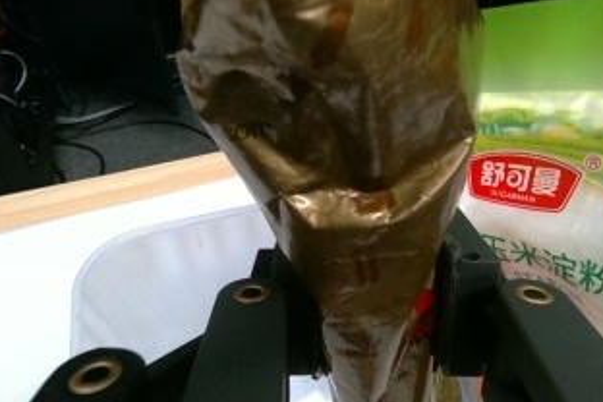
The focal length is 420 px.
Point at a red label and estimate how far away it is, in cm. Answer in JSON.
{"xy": [524, 180], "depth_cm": 14.4}
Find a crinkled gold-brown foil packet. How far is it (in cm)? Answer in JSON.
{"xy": [304, 120], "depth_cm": 5.7}
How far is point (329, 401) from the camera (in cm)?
21.0
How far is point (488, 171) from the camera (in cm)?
15.5
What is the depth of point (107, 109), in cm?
152.5
